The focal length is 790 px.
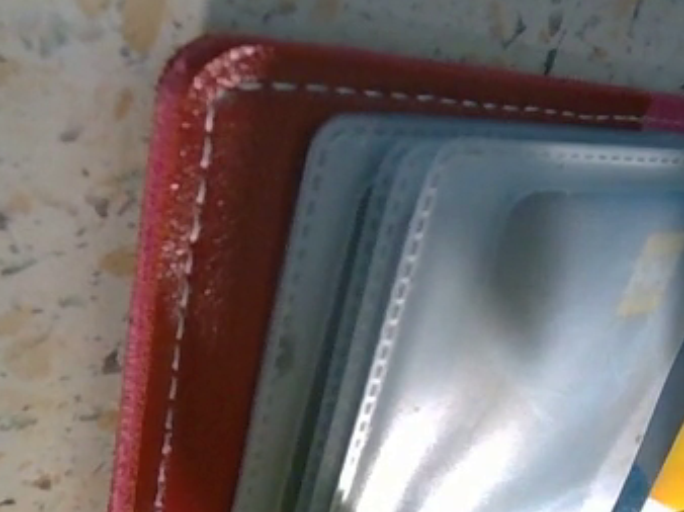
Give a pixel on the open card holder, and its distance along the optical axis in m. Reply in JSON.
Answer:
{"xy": [181, 338], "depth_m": 0.064}

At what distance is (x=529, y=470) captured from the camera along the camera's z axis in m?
0.099

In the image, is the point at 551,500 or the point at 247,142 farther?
the point at 551,500

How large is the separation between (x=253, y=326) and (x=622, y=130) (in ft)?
0.158

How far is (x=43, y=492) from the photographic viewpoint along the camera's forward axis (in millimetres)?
71

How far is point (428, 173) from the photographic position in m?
0.067

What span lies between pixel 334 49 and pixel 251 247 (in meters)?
0.017

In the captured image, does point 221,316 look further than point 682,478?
No

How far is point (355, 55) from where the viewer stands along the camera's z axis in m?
0.064

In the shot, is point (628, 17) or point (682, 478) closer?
point (628, 17)

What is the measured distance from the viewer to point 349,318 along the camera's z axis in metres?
0.071

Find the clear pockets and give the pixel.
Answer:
(494,419)

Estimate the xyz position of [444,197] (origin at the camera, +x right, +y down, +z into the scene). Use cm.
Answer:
(0.9, -0.5, 6.9)

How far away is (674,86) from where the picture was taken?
0.098 m

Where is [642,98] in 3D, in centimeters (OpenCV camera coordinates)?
(3.4, -1.8, 8.9)

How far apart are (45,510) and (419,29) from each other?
0.056m

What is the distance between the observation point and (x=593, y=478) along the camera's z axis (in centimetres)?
11.1

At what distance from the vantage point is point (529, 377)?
89 mm
